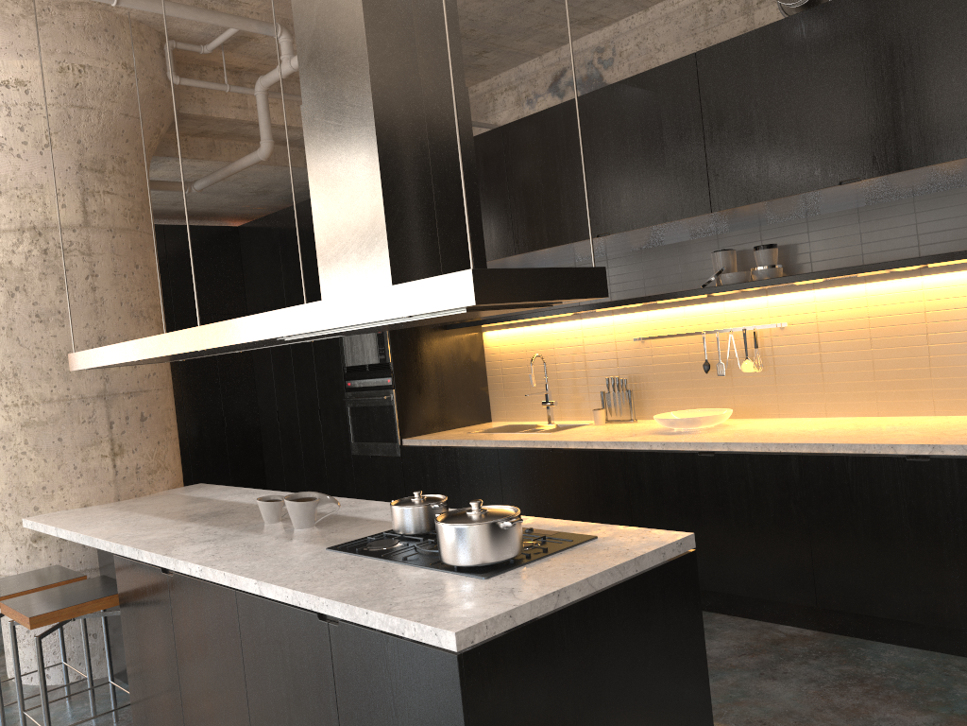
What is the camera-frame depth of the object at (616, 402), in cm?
608.4
